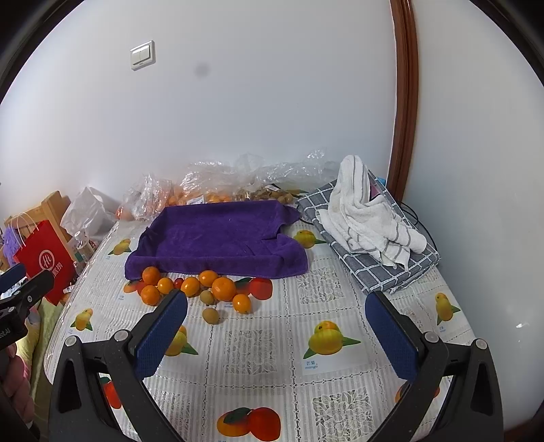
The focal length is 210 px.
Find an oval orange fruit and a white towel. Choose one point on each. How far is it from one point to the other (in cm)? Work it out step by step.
Oval orange fruit: pixel (223, 289), depth ≈ 33.0 cm
White towel: pixel (365, 226), depth ≈ 38.1 cm
Difference in the image plane ≈ 28.1 cm
Depth difference = 38.1 - 33.0 = 5.1 cm
Total distance = √(difference in the image plane² + depth difference²) = √(28.1² + 5.1²) = 28.6 cm
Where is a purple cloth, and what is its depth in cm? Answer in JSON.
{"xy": [227, 238], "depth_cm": 47.3}
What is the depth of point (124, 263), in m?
0.416
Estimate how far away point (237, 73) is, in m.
0.453
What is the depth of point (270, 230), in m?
0.464
